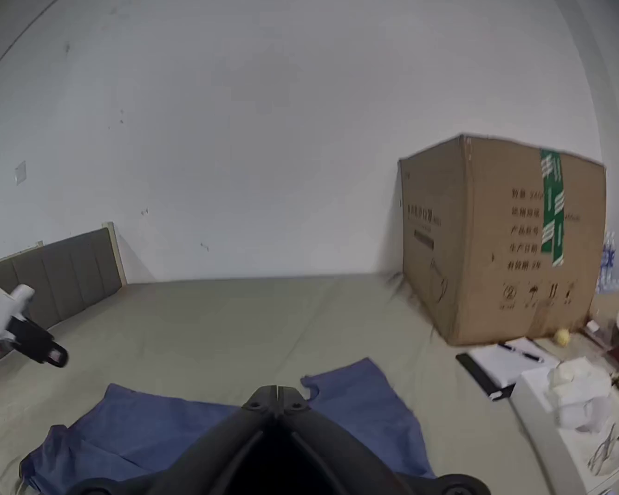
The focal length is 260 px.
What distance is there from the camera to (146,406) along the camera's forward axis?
15.25 inches

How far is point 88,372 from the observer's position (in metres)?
0.47

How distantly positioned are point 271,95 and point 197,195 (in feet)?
1.89

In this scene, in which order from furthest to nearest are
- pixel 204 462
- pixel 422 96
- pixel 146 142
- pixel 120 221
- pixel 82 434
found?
pixel 120 221 > pixel 146 142 > pixel 422 96 > pixel 82 434 > pixel 204 462

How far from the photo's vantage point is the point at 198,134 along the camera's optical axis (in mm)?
1107

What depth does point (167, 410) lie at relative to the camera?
383 millimetres

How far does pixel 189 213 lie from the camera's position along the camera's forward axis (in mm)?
1193

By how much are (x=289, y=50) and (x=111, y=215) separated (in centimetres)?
128.7

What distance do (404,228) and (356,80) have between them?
673 mm

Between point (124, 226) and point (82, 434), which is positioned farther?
point (124, 226)

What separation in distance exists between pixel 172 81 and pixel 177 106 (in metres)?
0.16

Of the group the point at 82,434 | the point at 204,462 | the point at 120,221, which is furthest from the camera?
the point at 120,221

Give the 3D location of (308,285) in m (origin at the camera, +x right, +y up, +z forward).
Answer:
(-0.005, -0.153, 1.058)

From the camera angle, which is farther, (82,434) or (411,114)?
(411,114)

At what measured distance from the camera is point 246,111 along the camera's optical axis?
42.18 inches

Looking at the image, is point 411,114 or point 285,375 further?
point 411,114

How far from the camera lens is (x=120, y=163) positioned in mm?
1162

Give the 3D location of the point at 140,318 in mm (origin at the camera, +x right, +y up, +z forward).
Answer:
(-620, -253, 808)

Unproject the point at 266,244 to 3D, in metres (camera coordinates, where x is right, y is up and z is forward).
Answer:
(-0.196, 0.014, 1.197)

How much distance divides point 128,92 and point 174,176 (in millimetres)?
617

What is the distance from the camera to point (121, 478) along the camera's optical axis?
0.714 ft

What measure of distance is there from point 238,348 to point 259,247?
64.2 centimetres

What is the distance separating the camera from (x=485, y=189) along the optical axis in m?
0.49
